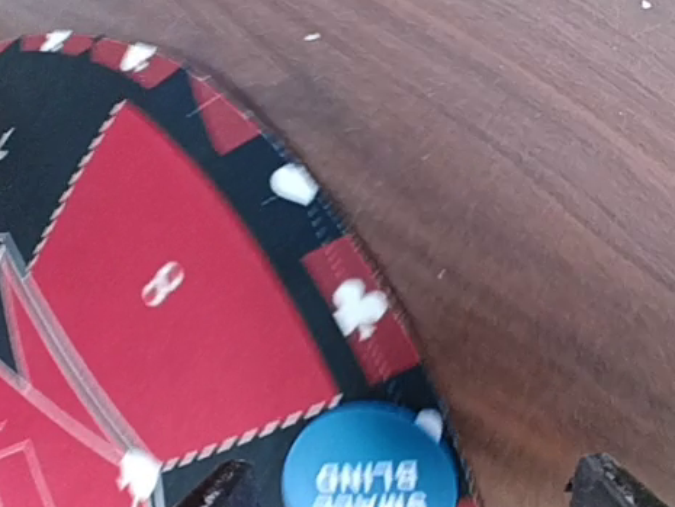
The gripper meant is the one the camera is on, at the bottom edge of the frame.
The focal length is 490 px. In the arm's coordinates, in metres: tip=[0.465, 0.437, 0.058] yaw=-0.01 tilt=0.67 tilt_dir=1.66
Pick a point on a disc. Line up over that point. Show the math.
Disc: at (163, 310)
Where the gripper would land: (425, 456)
Offset right in the image ~ -0.082 m
Offset up in the image ~ 0.040 m
Image right, in the arm's axes = (cos(yaw), sin(yaw)) = (cos(-0.01), sin(-0.01)) = (1.000, -0.010)
Image up, in the arm's axes = (-sin(yaw), cos(yaw)) = (0.010, 1.000)
Move = offset right * image right + offset up * image up = -0.082 * (1.000, -0.010) + 0.040 * (0.010, 1.000) = (-0.082, 0.041) m
Goal = tip + move = (0.465, 0.437) + (-0.082, 0.041) = (0.383, 0.478) m
Distance to move = sqrt((-0.082)**2 + 0.041**2) = 0.092 m
Already lined up (within 0.02 m)? 0.092 >= 0.02, so no
